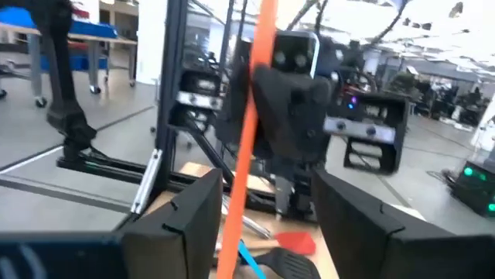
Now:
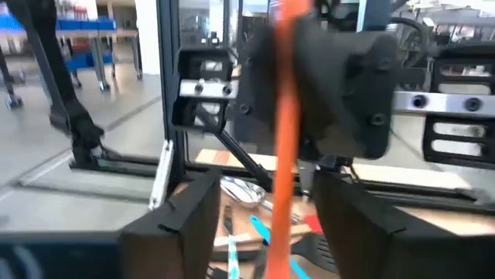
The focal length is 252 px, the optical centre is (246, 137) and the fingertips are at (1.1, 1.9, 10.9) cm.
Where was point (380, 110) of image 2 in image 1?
[313, 127]
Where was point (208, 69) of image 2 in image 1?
[201, 86]
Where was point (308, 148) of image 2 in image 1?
[266, 149]
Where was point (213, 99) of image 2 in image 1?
[202, 109]
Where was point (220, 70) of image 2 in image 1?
[210, 87]
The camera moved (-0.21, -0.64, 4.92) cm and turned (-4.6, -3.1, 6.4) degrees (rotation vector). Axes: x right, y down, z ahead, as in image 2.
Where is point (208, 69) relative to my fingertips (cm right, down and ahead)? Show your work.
Match in image 1: (201, 86)
Lens distortion: small
Without the rotation = (201, 86) rotated by (4.6, 3.1, -6.4) degrees = (208, 70)
Disparity in y = 70 - 69 = 1 px, too small to triangulate
Depth by eye ≈ 16.3 cm
Right of the camera = (x - centre x) × depth / focal length = (208 - 246) × 16.3 / 252 = -2.5 cm
Down from the camera = (y - centre y) × depth / focal length = (69 - 137) × 16.3 / 252 = -4.4 cm
Offset = (right, down, depth) - fingertips = (-2.5, -4.4, 16.3) - (1.1, 1.9, 10.9) = (-3.6, -6.3, 5.4) cm
Would the fingertips close on that exact spot? no
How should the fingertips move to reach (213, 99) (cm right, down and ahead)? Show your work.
Match in image 1: (202, 109)
Lens distortion: small
Without the rotation = (202, 109) rotated by (4.6, 3.1, -6.4) degrees = (212, 93)
Disparity in y = 93 - 99 = -6 px, too small to triangulate
Depth by eye ≈ 16.5 cm
Right of the camera = (x - centre x) × depth / focal length = (213 - 246) × 16.5 / 252 = -2.2 cm
Down from the camera = (y - centre y) × depth / focal length = (99 - 137) × 16.5 / 252 = -2.5 cm
Offset = (right, down, depth) - fingertips = (-2.2, -2.5, 16.5) - (1.1, 1.9, 10.9) = (-3.3, -4.4, 5.6) cm
Would the fingertips close on that exact spot? no
